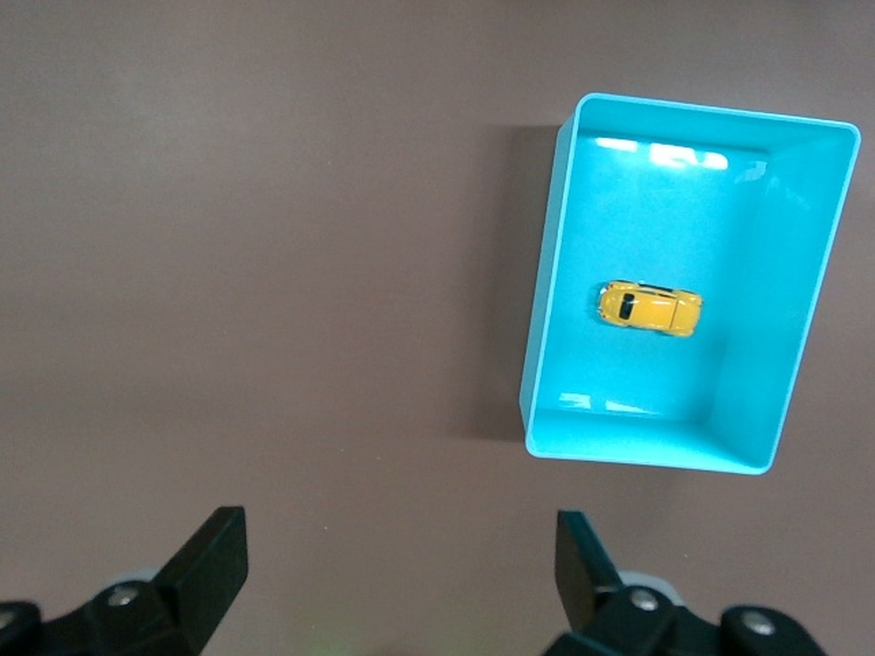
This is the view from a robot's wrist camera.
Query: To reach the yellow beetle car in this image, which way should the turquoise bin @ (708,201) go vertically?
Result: down
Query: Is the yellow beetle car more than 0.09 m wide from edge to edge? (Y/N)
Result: N.
